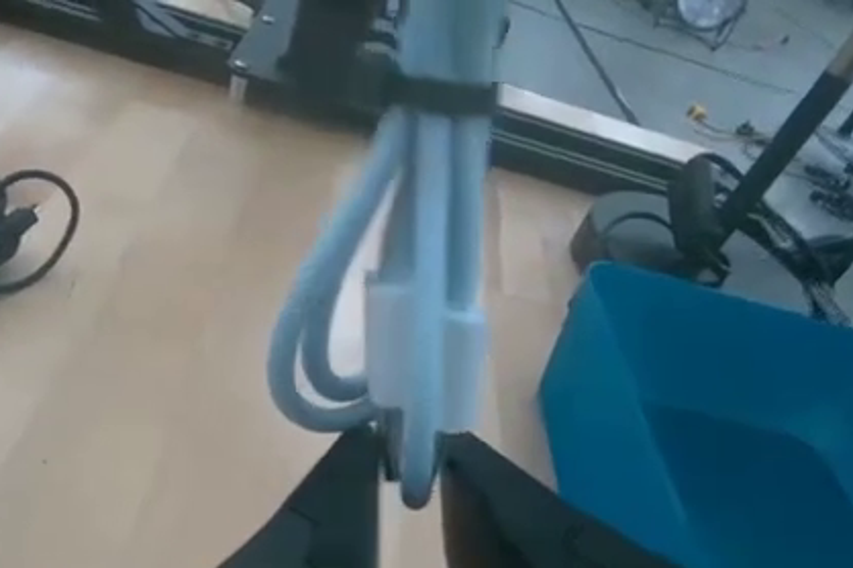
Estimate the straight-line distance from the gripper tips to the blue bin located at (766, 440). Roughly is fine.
About 31 centimeters.

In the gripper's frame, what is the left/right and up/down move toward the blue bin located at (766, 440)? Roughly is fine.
Right by 20 centimeters and down by 10 centimeters.

